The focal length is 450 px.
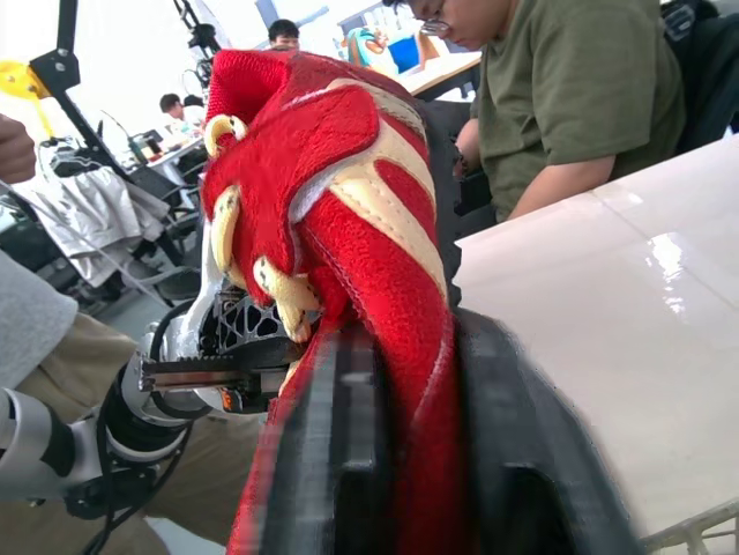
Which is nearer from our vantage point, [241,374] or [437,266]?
[437,266]

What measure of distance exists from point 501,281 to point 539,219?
0.437 ft

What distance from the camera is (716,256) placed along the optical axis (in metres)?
0.385

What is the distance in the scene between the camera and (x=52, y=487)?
293 millimetres

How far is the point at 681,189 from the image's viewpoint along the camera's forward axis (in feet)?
1.588

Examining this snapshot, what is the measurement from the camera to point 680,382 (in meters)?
0.306

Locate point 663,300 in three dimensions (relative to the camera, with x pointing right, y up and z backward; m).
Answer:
(0.246, -0.015, -0.371)

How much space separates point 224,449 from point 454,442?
23.48 inches

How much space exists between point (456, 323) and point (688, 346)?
0.336m

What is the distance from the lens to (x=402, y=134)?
0.089 metres

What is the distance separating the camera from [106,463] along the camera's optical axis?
0.311 m

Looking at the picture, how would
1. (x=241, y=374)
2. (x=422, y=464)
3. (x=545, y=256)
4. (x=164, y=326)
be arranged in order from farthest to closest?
(x=545, y=256) > (x=164, y=326) > (x=241, y=374) > (x=422, y=464)

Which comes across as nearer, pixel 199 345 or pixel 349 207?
pixel 349 207

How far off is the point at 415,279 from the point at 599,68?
0.746 m

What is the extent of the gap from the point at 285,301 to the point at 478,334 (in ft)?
0.126

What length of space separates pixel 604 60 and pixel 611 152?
0.479 feet

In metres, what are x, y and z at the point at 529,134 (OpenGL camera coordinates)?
(0.307, 0.273, -0.845)

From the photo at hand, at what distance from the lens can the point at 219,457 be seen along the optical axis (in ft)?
1.918

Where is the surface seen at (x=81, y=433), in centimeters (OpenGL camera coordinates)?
(-19.3, -10.3, -31.0)

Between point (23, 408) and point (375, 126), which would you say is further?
point (23, 408)

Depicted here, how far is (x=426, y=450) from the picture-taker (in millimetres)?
62

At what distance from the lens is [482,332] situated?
0.074 meters

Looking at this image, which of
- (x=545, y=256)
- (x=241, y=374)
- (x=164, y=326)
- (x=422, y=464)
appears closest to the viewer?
(x=422, y=464)
